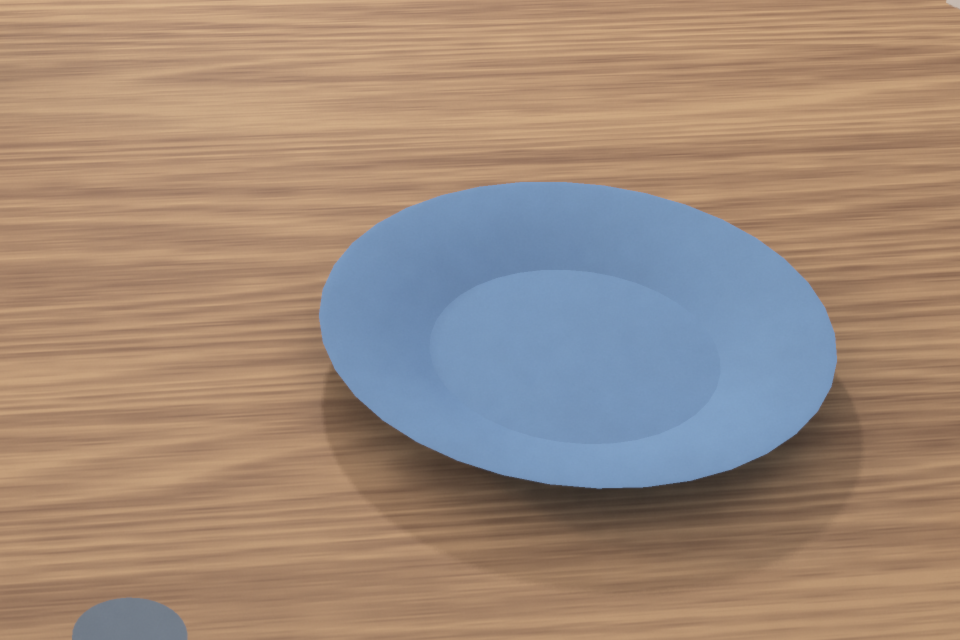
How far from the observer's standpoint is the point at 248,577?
999 mm

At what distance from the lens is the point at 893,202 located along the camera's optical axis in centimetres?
120.5

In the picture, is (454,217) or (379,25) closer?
(454,217)

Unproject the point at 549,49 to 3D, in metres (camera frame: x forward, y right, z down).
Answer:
(1.279, 0.028, -0.110)

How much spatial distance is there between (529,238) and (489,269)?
0.022 m

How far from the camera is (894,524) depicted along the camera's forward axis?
1.045 m

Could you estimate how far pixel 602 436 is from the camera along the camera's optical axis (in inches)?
41.96

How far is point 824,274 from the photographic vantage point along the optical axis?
116.2cm

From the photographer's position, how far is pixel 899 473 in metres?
1.068

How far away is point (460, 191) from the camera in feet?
3.801

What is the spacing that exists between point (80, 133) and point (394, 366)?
19.5 cm

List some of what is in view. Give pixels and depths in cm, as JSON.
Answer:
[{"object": "plate", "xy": [578, 334], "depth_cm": 111.3}]

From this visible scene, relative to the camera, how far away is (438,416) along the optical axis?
1056 millimetres

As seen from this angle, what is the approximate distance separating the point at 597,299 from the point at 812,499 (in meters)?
0.124

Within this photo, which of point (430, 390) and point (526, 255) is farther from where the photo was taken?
point (526, 255)

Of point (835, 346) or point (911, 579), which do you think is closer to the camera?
point (911, 579)

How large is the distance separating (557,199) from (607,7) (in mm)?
172

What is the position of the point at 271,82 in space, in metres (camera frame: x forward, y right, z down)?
(1.242, -0.082, -0.094)
